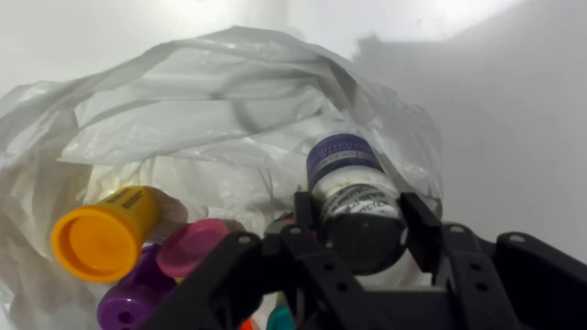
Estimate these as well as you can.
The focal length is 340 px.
Question: Which is closer to where the photo was taken from, the plastic bag @ column 183, row 122 or the spot at pixel column 358, row 182?
Answer: The spot at pixel column 358, row 182.

Question: Estimate how far from the lens the spot at pixel column 191, row 128 is. I need it in cm.
Answer: About 17.8 cm.

Question: Say the depth of the spot at pixel column 567, row 195. I need it in cm.
Answer: About 24.0 cm.

Question: From the viewpoint of this shot, is the spot at pixel column 292, row 231 under 20 cm away? Return a boolean.
Answer: True

Question: In terms of depth, which comes first from the camera: the spot at pixel column 25, row 136 or the spot at pixel column 346, row 220?
Answer: The spot at pixel column 346, row 220.

Question: Has the spot at pixel column 130, row 213 got more than 50 cm of space between it and the camera? Return a boolean.
Answer: False

Question: Between the plastic bag @ column 183, row 122 and the spot at pixel column 358, row 182, how far is it, in cm?
Answer: About 9.7 cm.

Question: Any idea how far the spot at pixel column 191, row 128 is from the spot at pixel column 346, row 220, in cm?
Answer: About 9.6 cm.

